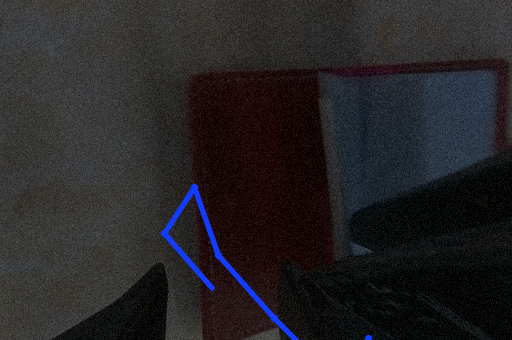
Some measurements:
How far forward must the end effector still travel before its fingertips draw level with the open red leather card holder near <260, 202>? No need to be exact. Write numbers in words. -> Four centimetres.
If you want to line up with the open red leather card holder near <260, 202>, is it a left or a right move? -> Right.
